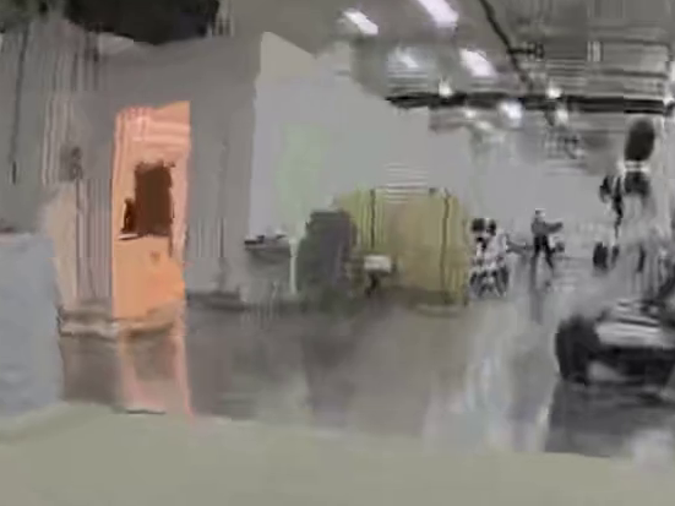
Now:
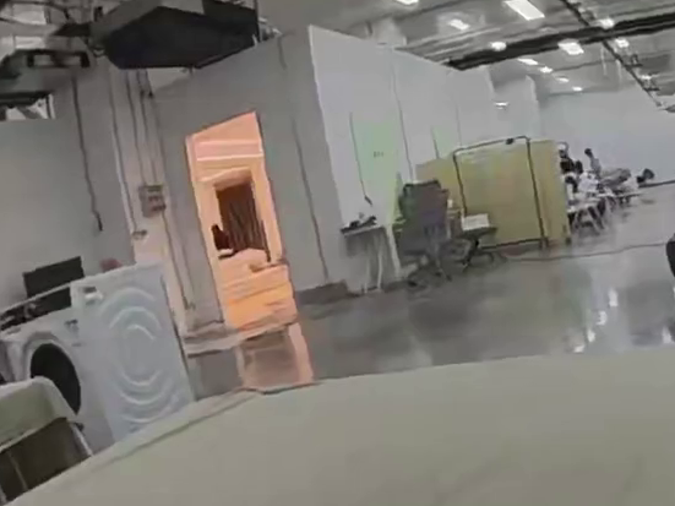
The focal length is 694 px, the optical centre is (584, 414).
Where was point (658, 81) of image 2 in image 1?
[589, 159]
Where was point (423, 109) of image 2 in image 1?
[354, 138]
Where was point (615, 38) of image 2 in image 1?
[556, 110]
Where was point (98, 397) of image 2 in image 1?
out of view
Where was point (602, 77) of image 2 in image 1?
[534, 145]
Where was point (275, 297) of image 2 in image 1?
[166, 293]
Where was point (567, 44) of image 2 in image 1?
[509, 106]
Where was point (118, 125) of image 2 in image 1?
[57, 80]
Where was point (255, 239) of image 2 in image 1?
[162, 227]
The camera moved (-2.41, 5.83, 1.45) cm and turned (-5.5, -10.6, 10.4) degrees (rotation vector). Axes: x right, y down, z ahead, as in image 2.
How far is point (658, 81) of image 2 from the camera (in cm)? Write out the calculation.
Same point in image 1: (589, 159)
Lens distortion: too large to triangulate
Depth by eye: about 718.4 cm
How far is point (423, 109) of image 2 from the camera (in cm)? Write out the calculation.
Same point in image 1: (354, 138)
Lens distortion: too large to triangulate
Depth by eye: about 745.3 cm
